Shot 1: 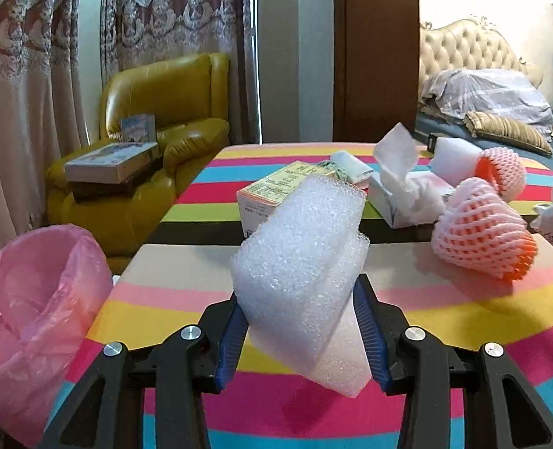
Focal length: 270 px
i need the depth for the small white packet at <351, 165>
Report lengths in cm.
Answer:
35.0
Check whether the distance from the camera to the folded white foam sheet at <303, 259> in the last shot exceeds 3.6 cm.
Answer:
yep
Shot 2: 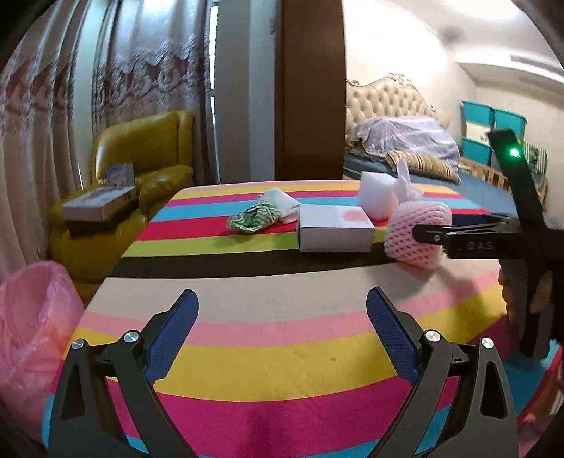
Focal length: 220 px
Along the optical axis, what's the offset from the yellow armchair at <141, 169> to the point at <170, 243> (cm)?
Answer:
-91.3
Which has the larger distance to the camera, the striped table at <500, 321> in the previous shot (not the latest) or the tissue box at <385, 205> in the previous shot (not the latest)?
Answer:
tissue box
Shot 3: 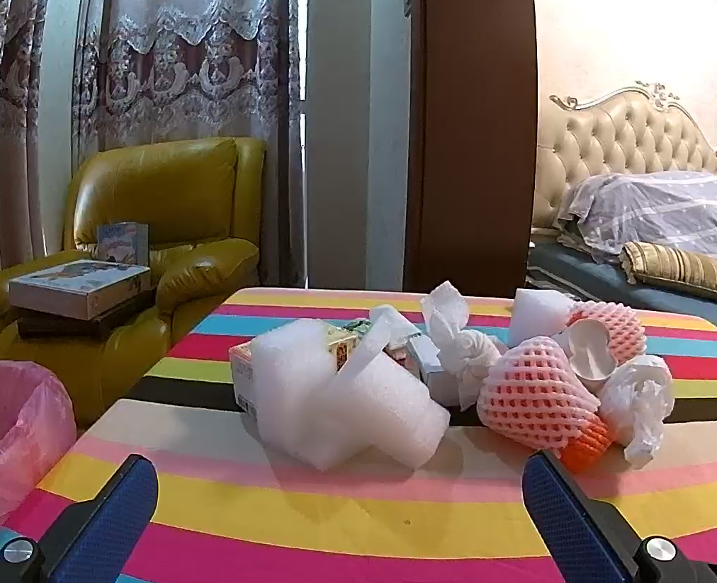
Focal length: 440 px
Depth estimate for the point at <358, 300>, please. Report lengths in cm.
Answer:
61.9
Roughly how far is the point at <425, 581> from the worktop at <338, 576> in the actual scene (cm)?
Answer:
4.5
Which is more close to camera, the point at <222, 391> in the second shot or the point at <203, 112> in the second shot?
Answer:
point at <222, 391> in the second shot
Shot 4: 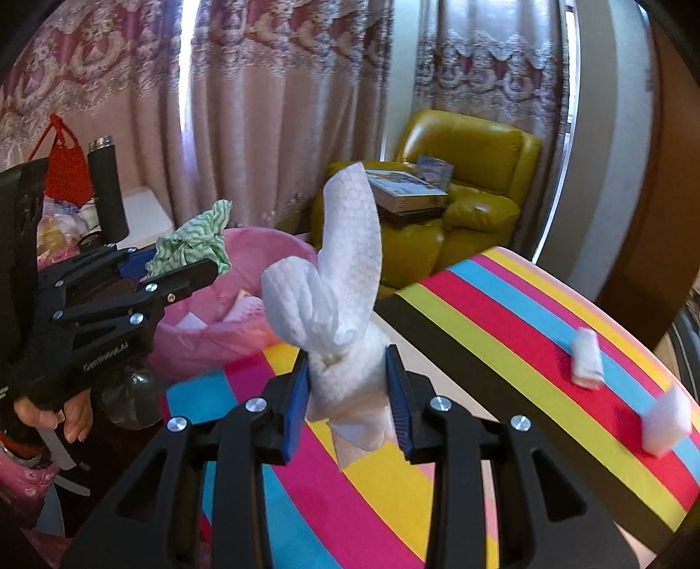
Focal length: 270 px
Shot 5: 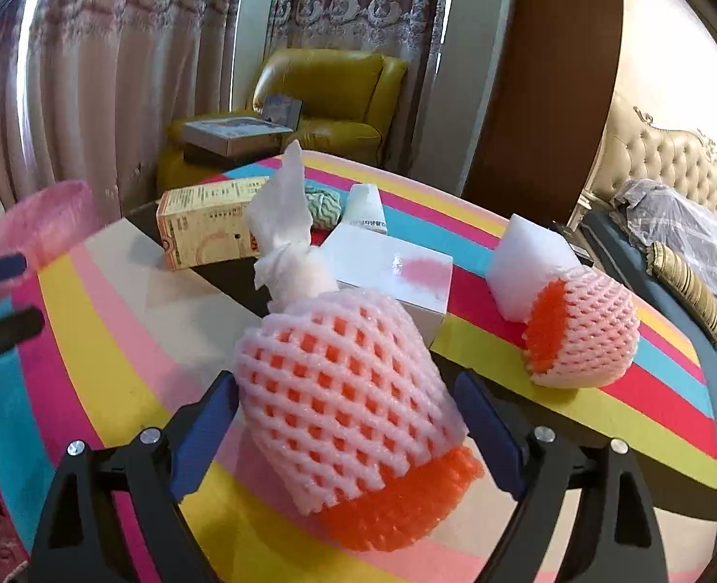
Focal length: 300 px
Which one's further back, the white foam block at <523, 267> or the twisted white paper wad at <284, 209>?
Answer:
white foam block
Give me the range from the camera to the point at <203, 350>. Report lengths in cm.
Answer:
16.0
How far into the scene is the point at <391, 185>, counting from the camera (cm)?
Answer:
39.8
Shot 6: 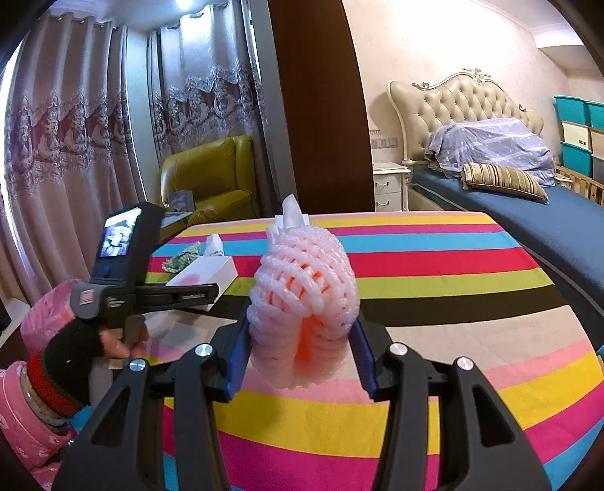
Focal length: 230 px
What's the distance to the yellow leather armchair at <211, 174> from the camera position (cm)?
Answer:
150.9
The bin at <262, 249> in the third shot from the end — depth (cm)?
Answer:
40.8
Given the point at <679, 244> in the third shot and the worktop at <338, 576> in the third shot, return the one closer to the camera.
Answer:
worktop at <338, 576> in the third shot
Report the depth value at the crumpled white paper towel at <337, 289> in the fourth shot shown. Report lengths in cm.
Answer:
11.5
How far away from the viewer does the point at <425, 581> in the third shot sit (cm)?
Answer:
18.4
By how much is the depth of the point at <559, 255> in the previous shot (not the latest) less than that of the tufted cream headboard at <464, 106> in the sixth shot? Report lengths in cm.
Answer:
119.6
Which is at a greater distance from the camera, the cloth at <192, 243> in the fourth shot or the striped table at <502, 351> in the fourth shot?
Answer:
striped table
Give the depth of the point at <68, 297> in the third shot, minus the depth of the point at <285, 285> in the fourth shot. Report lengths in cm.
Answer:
82.1
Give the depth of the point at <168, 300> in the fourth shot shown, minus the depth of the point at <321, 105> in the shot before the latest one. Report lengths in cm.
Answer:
-114.9
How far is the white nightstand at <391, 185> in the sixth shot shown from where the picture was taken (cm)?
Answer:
157.9
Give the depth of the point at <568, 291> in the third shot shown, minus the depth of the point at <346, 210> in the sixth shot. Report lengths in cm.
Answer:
87.1
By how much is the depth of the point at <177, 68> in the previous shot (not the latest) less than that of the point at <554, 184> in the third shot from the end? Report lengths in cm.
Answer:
22.1
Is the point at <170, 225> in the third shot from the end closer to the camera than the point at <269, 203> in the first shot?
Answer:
nope
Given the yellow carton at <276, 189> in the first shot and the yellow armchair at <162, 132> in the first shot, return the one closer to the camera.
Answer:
yellow carton
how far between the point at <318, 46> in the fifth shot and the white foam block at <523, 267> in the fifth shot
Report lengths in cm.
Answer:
191.5
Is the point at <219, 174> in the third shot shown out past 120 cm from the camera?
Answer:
yep
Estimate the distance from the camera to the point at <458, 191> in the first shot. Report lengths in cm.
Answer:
20.0
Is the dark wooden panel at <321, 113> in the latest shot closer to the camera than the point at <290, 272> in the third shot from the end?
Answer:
nope
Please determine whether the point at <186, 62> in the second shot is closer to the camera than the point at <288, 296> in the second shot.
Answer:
nope
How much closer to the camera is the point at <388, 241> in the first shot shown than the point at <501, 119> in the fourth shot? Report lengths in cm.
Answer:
100.4
